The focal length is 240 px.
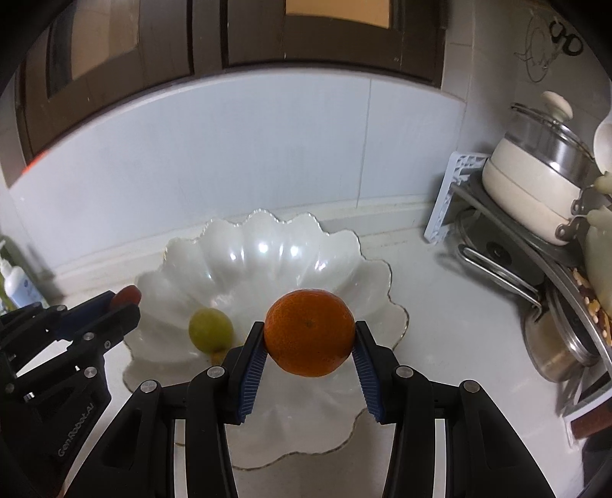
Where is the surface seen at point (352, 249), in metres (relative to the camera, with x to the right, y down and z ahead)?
(0.050, -0.016, 0.271)

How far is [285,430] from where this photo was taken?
0.159m

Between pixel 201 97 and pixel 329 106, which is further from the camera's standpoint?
pixel 329 106

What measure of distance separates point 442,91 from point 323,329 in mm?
429

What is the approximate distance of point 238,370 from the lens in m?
0.079

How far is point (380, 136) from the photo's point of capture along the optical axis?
0.922 ft

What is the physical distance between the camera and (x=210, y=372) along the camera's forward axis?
7.5 cm

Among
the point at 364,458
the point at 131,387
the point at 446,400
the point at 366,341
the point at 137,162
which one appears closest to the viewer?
the point at 446,400

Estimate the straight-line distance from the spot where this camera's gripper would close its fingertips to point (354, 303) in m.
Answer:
0.133

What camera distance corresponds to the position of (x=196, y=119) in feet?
0.676

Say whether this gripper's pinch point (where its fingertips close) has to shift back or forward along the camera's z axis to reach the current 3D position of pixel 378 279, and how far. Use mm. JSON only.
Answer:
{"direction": "forward", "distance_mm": 110}

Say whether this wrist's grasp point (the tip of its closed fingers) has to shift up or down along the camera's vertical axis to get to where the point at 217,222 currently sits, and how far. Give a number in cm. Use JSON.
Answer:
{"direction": "up", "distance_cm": 9.0}

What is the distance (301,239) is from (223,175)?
5.13 inches

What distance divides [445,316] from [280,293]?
0.726 feet

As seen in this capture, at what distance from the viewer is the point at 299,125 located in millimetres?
248

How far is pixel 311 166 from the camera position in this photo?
0.957ft

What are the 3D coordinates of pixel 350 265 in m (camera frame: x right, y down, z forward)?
(0.047, 0.002, 0.269)

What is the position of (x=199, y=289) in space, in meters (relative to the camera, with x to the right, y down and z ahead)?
(-0.142, 0.033, 0.279)

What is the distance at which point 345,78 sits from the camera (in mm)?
214

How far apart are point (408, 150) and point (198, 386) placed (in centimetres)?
37.1

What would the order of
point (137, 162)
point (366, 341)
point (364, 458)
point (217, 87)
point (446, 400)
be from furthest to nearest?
1. point (137, 162)
2. point (217, 87)
3. point (364, 458)
4. point (366, 341)
5. point (446, 400)

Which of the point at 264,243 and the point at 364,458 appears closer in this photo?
the point at 364,458

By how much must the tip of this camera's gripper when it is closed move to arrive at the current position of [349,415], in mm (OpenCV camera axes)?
(29, 78, 22)

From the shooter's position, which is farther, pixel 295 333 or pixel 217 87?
pixel 217 87

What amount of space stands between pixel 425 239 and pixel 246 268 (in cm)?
30.5

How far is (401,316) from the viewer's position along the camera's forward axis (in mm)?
197

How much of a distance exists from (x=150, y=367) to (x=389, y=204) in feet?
1.309
